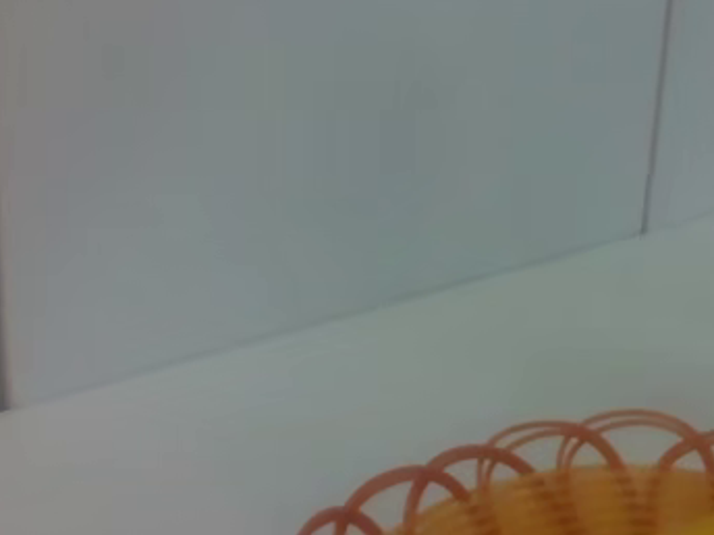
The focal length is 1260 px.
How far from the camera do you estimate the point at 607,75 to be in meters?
0.643

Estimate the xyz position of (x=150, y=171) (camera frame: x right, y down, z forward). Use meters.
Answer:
(-0.078, -0.037, 0.480)

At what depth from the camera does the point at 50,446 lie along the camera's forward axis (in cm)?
45.0

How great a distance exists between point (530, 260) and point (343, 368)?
0.167 meters

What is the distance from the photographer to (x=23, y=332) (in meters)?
0.467

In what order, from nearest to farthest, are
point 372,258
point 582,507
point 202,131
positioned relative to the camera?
point 582,507 → point 202,131 → point 372,258

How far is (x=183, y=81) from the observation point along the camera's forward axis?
1.565ft

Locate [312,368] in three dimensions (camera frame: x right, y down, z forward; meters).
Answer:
(-0.018, 0.042, 0.521)

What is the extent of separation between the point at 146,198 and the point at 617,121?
0.284 m

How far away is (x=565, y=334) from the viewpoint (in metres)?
0.565

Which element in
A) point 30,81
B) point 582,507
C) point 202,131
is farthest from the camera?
point 202,131

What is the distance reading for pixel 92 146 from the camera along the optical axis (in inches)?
18.13

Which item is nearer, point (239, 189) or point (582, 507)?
point (582, 507)

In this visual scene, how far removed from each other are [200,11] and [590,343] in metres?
0.223

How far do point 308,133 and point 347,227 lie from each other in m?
0.053

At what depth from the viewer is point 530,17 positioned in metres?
0.591

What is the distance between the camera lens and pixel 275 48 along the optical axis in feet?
1.640

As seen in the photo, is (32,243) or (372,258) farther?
(372,258)

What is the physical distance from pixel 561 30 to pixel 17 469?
13.06 inches

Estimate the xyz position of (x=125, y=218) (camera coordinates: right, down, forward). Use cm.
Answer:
(-8.8, -1.9, 48.0)

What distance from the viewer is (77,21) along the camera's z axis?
44.2 cm

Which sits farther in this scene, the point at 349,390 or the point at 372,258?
the point at 372,258

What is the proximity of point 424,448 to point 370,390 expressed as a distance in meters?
0.053
